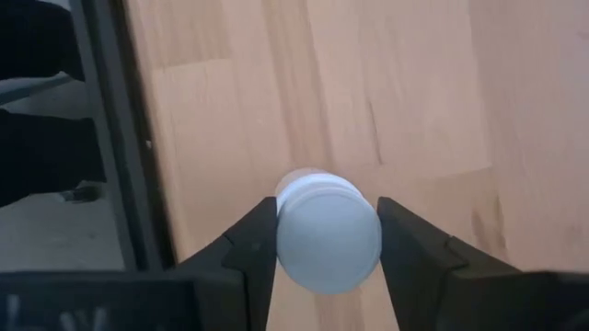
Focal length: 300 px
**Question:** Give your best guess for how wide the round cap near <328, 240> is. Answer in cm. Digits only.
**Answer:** 3.1

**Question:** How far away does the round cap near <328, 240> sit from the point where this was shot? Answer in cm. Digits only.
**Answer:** 9.3

